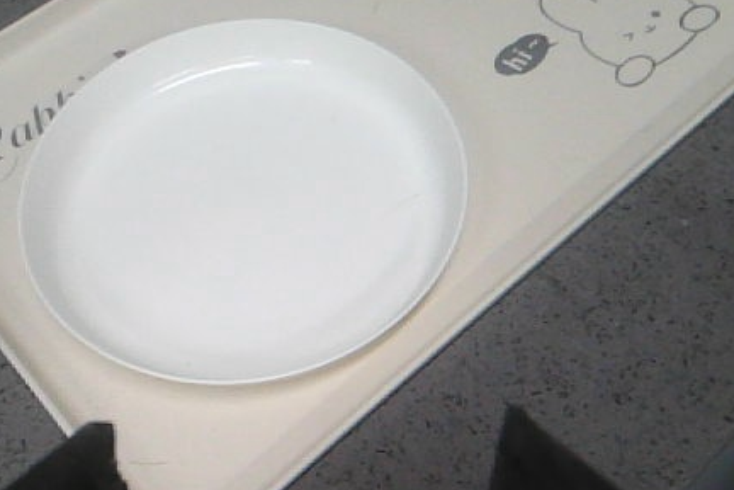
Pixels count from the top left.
How wide is the round white plate, so I know how far to open the claw? Tell me briefly.
My estimate is 18.2 cm.
